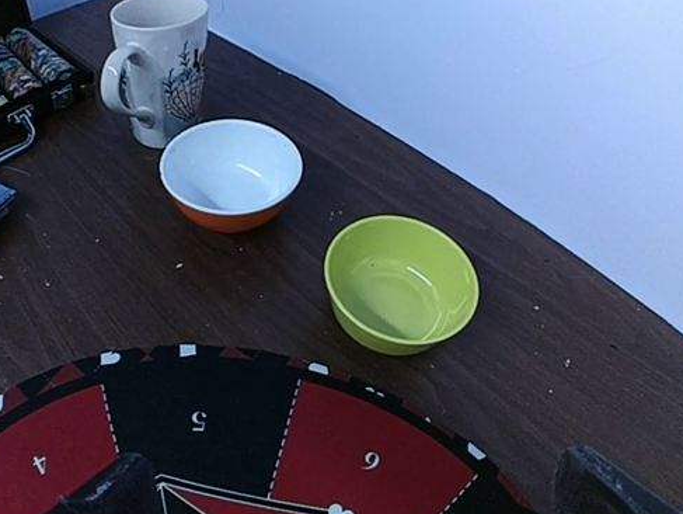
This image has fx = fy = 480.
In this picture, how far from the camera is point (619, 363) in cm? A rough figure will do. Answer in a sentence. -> Judging by eye, point (619, 363) is 38 cm from the camera.
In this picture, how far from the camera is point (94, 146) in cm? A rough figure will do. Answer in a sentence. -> Judging by eye, point (94, 146) is 44 cm from the camera.
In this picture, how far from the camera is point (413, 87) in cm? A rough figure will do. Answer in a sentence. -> Judging by eye, point (413, 87) is 49 cm from the camera.
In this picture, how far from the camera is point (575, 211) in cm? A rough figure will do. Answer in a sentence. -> Judging by eye, point (575, 211) is 44 cm from the camera.
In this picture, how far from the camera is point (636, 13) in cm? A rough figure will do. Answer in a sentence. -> Judging by eye, point (636, 13) is 30 cm from the camera.
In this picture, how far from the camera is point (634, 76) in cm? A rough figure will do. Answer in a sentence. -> Judging by eye, point (634, 76) is 33 cm from the camera.
